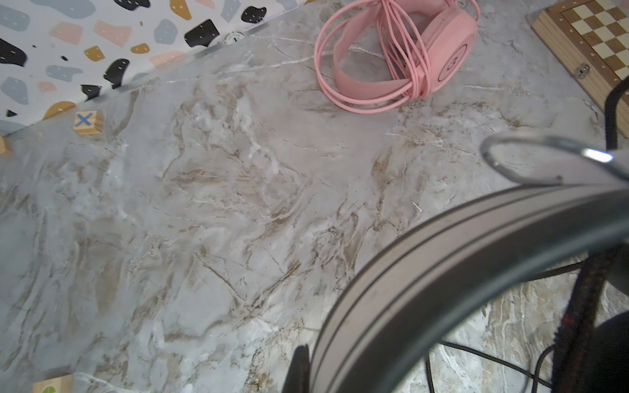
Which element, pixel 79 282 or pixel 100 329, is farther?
pixel 79 282

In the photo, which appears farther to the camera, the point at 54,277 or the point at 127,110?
the point at 127,110

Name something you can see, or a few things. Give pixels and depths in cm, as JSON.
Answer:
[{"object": "pink headset", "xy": [415, 48], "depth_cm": 35.3}, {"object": "chessboard", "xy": [609, 40], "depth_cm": 41.7}]

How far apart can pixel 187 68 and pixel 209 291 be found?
1.138 feet

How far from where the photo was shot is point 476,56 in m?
0.448

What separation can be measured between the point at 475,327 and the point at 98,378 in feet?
1.493

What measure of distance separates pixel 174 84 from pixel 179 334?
36.0 cm

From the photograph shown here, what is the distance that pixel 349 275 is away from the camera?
32.1 cm

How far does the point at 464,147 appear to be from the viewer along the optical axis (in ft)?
1.265

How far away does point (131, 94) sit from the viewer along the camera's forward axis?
0.431 metres

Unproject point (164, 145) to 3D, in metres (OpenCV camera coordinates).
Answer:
(-0.224, -0.070, 0.396)

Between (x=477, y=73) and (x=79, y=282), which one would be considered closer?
(x=79, y=282)

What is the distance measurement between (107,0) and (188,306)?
403mm

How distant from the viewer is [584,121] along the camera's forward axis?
0.399 metres

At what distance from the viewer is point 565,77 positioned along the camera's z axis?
431mm

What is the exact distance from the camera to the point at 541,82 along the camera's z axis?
42.7 centimetres

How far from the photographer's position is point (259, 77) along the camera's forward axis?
0.441 m

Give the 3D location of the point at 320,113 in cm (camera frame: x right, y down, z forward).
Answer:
(1.1, -12.1, 41.2)
